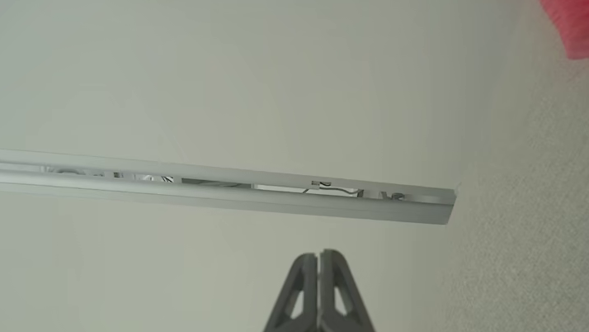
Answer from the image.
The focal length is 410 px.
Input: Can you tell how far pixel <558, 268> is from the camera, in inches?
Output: About 8.8 inches from the camera.
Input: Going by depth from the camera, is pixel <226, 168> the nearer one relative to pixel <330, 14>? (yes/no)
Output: no
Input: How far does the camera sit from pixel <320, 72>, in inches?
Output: 25.6 inches, roughly.
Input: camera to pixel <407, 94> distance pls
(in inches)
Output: It's roughly 25.8 inches from the lens.
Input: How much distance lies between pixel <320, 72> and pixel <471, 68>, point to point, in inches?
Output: ~9.0 inches
